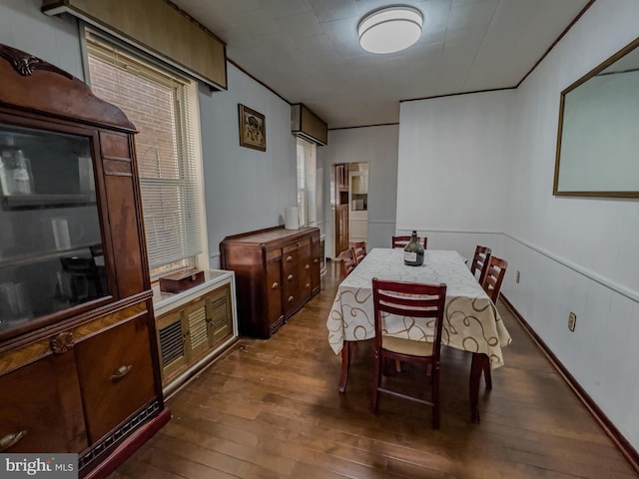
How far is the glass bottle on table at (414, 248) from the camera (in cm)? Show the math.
Edges: (415, 230), (413, 266)
Real size ≈ 30.0 cm
Size in the image = √((415 − 413)² + (266 − 230)²) = 36 px
Focal length ≈ 280 px
Depth = focal length × real size ÷ size in the image = 280 × 30.0 ÷ 36 = 233.3 cm
